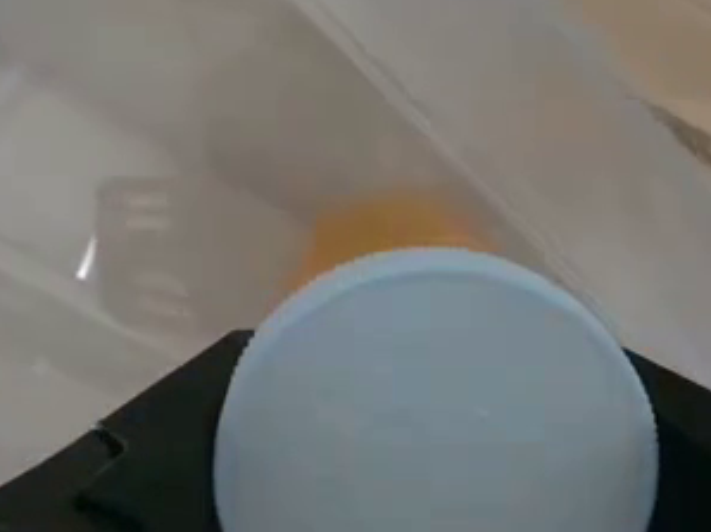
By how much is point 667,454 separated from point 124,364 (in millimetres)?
112

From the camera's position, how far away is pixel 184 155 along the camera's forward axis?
150mm

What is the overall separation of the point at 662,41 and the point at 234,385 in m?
0.12

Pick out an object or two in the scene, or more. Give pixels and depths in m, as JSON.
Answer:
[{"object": "white cap", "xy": [429, 450], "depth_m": 0.076}]

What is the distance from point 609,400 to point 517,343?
11 mm

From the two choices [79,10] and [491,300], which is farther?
[79,10]

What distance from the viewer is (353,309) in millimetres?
74

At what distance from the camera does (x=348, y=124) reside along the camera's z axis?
0.15 m

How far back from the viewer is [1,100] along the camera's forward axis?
146mm

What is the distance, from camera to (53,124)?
148 millimetres

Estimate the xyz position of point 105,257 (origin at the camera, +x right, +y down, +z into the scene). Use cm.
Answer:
(-5.0, -0.2, 15.4)

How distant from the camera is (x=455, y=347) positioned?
7.4 centimetres

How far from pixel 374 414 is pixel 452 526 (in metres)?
0.01

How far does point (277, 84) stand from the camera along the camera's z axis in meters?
0.15

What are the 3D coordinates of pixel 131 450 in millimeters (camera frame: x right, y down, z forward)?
(-20, 16, 69)

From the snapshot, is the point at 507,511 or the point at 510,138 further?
the point at 510,138

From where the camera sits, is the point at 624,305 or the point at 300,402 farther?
the point at 624,305

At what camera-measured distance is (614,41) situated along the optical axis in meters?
0.15
